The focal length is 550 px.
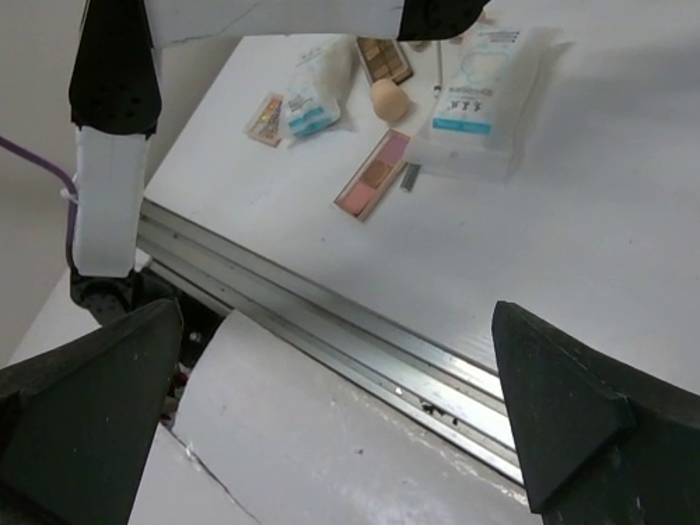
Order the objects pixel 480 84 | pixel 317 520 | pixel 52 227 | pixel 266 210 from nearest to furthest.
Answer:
1. pixel 317 520
2. pixel 480 84
3. pixel 266 210
4. pixel 52 227

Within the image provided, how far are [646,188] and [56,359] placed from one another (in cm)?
44.4

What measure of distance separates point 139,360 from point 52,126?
0.806 meters

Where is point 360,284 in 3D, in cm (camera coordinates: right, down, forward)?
(1.1, 2.2, 54.9)

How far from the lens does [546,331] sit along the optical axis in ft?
0.380

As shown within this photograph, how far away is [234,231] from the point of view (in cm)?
69.8

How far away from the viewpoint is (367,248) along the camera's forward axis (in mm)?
563

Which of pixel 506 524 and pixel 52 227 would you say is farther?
pixel 52 227

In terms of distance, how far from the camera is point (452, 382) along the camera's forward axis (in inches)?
18.04

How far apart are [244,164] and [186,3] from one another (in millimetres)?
403

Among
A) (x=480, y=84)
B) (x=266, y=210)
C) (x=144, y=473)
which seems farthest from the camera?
(x=266, y=210)

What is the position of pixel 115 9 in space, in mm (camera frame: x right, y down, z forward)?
(-145, -157, 333)

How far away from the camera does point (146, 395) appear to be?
12.7 cm

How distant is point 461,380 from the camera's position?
0.455 meters

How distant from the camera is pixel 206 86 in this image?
941 millimetres

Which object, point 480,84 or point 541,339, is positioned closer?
point 541,339

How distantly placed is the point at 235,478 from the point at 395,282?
0.793ft

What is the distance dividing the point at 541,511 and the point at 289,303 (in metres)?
0.496

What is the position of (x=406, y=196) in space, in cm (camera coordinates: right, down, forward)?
(5.8, -6.8, 56.2)

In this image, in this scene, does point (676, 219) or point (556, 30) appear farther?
point (556, 30)

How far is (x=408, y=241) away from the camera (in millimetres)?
538

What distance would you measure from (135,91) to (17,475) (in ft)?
1.158

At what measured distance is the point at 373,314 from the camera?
1.740 feet
